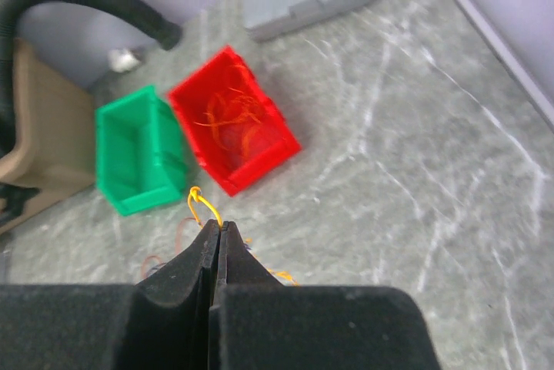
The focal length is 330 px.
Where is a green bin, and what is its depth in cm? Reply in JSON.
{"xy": [140, 144], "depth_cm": 60.6}
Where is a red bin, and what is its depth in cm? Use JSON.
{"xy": [242, 140], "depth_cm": 49.9}
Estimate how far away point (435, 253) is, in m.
0.37
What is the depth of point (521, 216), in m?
0.35
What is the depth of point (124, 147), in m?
0.58
